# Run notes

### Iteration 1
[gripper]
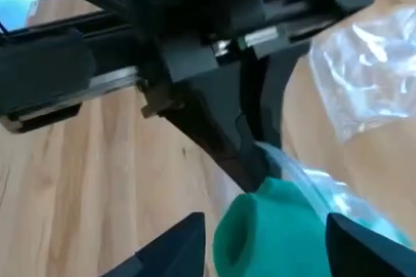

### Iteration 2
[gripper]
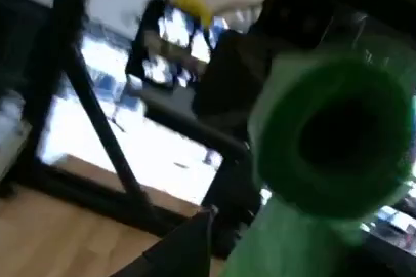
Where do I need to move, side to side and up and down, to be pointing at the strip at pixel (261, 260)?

Slide 3 mm left and 2 mm down.

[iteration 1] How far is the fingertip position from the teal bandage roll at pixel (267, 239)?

Distance is 30 mm.

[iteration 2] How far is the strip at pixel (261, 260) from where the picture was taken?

Roughly 94 mm.

